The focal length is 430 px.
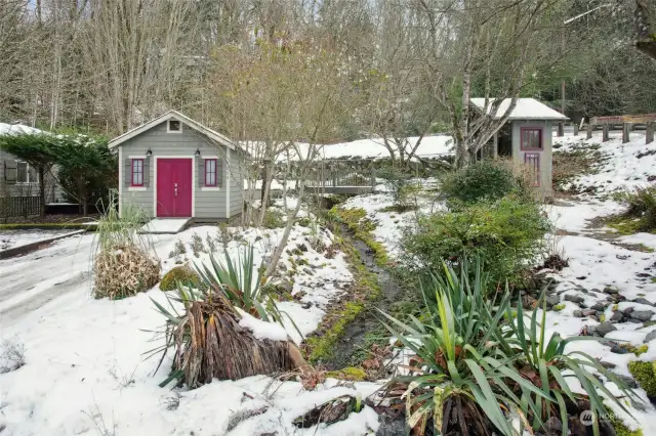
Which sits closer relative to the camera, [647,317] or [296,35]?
[647,317]

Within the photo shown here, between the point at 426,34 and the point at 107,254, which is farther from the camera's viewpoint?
the point at 426,34

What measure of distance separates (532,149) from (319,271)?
39.6 ft

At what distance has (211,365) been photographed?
10.7ft

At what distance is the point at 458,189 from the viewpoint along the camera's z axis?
11.9m

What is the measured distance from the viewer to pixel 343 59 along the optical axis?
34.5 ft

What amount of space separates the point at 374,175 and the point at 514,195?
12254 mm

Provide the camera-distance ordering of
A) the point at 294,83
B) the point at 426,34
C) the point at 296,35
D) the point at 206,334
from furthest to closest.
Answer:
the point at 426,34 > the point at 296,35 > the point at 294,83 > the point at 206,334

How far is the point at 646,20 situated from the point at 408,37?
14.8m

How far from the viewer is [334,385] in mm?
3057

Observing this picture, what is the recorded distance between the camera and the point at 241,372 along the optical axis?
329 centimetres

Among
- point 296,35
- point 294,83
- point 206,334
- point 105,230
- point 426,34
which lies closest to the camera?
point 206,334

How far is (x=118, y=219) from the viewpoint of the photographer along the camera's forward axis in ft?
21.1

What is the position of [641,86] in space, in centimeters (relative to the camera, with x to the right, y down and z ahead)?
(1566, -659, 2175)

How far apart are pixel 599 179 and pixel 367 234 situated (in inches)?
398

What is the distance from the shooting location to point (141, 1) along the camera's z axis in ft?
64.3

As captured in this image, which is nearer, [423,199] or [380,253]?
[380,253]

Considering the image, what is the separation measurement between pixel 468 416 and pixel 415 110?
19987mm

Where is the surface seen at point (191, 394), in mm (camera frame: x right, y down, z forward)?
(-989, 1278, 3143)

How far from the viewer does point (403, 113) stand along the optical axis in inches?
822

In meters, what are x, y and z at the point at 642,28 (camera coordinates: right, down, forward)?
(3.29, -1.99, 4.55)

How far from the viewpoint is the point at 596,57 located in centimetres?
1254

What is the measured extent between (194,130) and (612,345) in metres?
12.6
